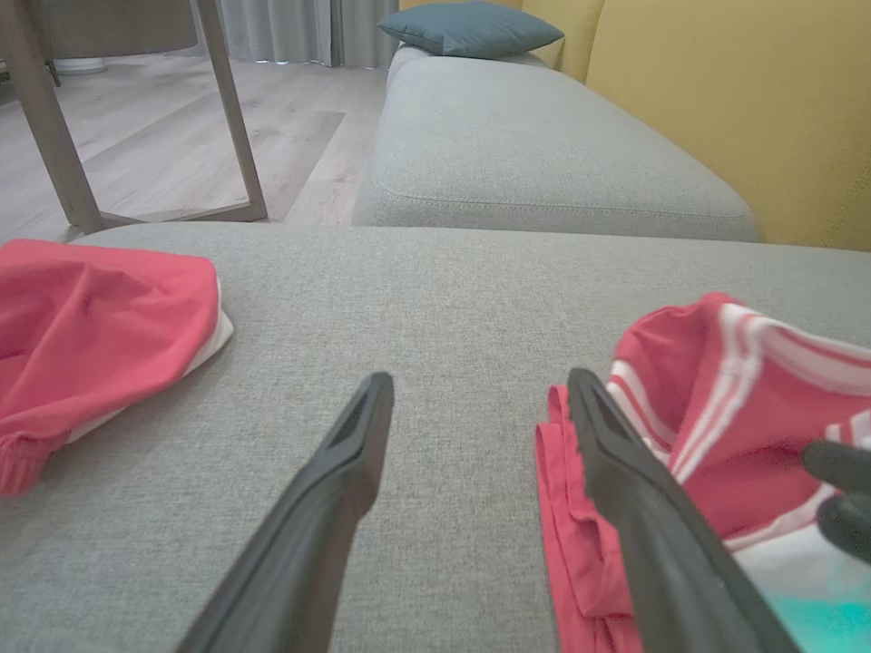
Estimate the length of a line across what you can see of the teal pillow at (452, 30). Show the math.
Real size ≈ 61.6 cm
Edges: (383, 30), (559, 30)
Size in the image = 559 - 383 = 176 px
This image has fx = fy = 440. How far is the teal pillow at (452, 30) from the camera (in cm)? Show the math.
Distance = focal length × real size / size in the image = 440 × 61.6 / 176 = 154.0 cm
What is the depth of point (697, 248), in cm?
39.0
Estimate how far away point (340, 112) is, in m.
2.113
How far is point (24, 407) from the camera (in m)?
0.179
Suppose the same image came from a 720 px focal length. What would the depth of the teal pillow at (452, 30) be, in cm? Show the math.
Distance = focal length × real size / size in the image = 720 × 61.6 / 176 = 252.0 cm
